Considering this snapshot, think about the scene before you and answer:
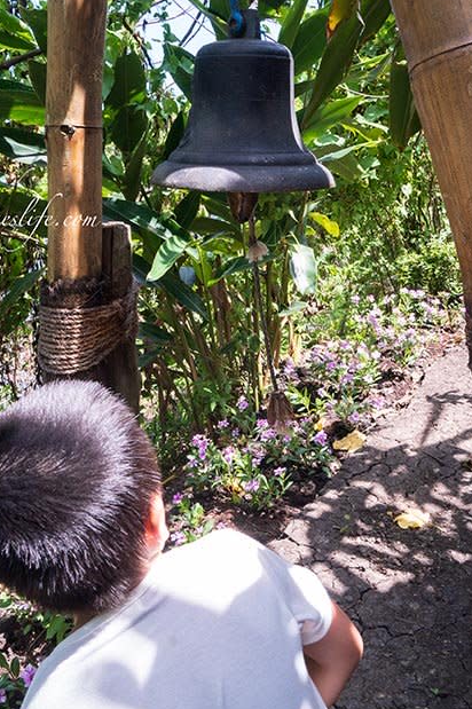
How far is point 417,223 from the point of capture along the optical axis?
16.8 ft

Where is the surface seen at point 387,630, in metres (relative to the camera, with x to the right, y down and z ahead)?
(0.40, 0.73, 2.09)

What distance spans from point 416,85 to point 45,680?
0.83 meters

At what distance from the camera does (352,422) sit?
3.25 meters

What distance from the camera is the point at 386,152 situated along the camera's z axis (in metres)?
4.39

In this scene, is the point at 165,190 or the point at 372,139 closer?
the point at 165,190

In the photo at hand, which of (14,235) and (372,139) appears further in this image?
(372,139)

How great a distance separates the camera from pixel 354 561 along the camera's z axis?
2.39 m

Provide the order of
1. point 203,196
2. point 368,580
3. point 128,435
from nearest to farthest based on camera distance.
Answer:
point 128,435 < point 368,580 < point 203,196

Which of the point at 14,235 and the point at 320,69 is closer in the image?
the point at 320,69

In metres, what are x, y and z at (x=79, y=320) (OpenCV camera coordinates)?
(-0.28, -0.06, 1.40)

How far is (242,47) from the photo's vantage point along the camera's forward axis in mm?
1481

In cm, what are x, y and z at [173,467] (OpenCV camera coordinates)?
(-25, 46, 319)

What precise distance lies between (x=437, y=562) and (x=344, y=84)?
6.21 feet

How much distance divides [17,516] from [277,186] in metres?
0.81

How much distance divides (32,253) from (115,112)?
74cm

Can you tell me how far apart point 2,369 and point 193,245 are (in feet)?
3.14

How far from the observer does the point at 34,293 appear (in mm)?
3010

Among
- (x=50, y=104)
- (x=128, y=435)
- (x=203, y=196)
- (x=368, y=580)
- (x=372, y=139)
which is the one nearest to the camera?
(x=128, y=435)

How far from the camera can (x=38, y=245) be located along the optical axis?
276 cm

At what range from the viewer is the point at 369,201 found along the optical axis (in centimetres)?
456

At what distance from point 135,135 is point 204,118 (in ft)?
3.57

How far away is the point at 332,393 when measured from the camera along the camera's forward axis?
352 centimetres
